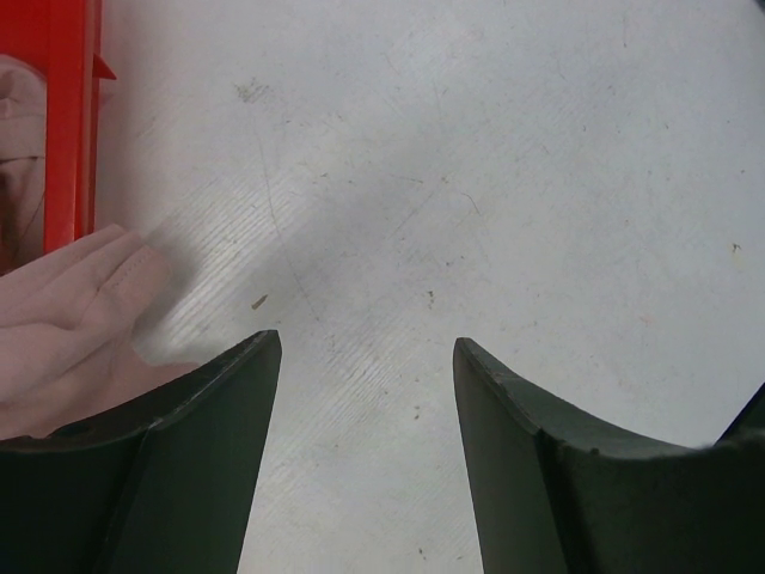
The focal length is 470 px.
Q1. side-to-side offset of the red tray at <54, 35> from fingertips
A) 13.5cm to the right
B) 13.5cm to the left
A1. B

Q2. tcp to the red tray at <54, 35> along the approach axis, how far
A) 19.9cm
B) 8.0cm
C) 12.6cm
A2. C

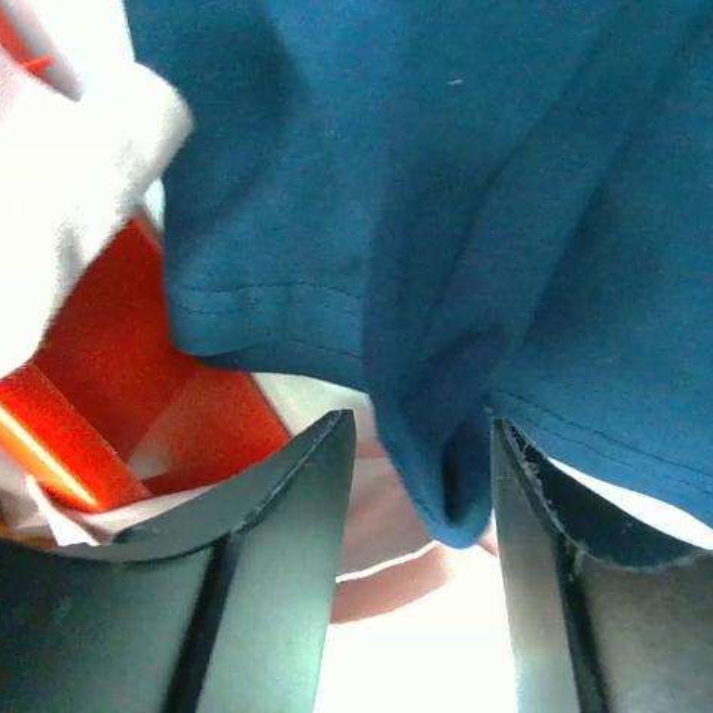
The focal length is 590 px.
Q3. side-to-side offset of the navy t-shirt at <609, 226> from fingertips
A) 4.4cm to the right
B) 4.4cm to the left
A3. A

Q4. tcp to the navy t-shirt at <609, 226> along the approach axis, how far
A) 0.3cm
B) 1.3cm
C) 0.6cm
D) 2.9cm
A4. D

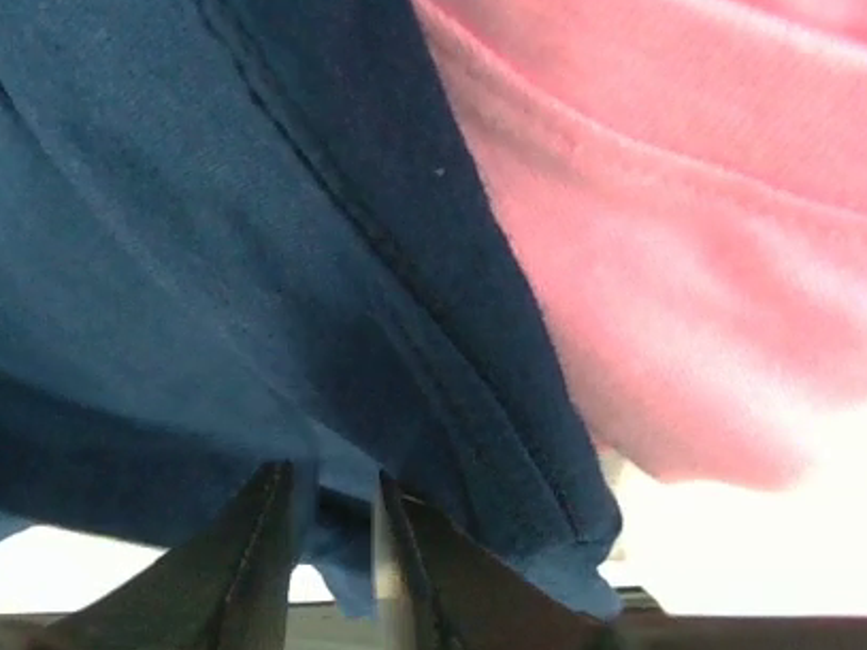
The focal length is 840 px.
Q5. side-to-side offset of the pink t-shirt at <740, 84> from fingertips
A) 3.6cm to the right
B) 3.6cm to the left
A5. A

